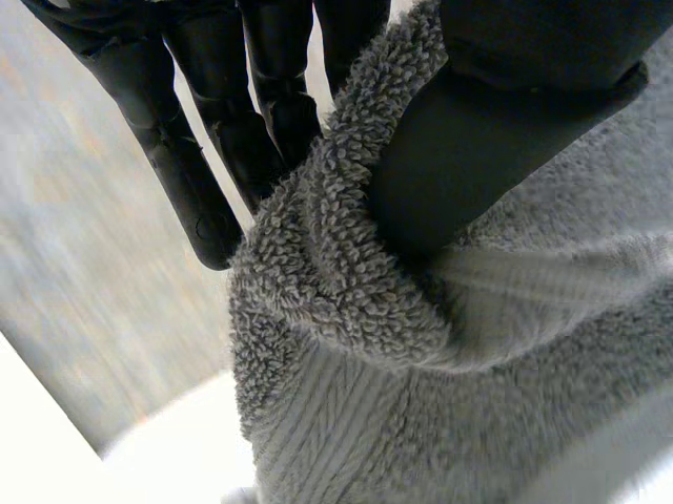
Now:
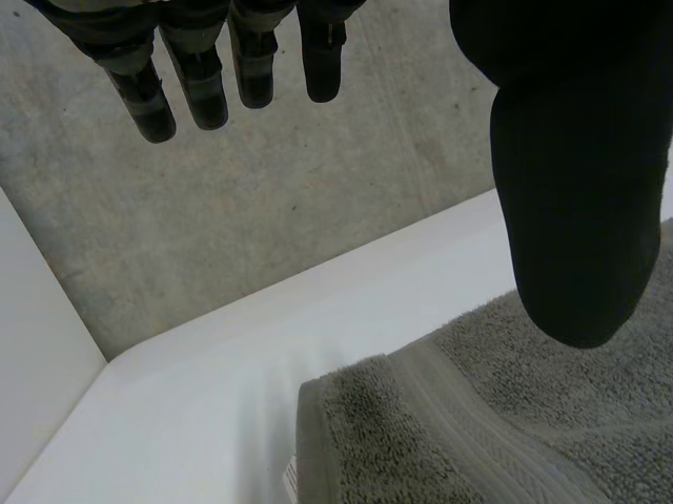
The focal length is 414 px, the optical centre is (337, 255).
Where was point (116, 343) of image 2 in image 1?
[103, 435]
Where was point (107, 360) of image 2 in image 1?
[99, 455]
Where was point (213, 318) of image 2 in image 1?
[192, 404]
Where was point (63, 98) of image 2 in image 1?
[37, 229]
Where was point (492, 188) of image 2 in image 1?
hidden
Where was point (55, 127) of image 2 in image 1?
[32, 255]
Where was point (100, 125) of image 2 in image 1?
[72, 247]
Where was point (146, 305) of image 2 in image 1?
[130, 398]
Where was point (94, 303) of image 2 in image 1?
[82, 405]
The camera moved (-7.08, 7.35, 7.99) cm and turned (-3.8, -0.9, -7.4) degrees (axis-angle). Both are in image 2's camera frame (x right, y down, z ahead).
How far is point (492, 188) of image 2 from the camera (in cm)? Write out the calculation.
Same point in image 1: hidden, so can't triangulate
Depth ≈ 71.3 cm
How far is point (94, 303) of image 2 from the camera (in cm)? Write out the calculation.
Same point in image 1: (82, 405)
Lens distortion: small
Without the rotation = (82, 405) rotated by (3.8, 0.9, 7.4) degrees = (81, 341)
Shift in y = 341 - 303 = 38 px
Pixels from centre = 341 - 255 = 86 px
Depth = (focal length * move down - pixels from centre * move ahead) / shift = (414 * 7.35 - 86 * 7.99) / 38 = (3042.9 - 687.14) / 38 = 2355.76 / 38 = 62.0 cm
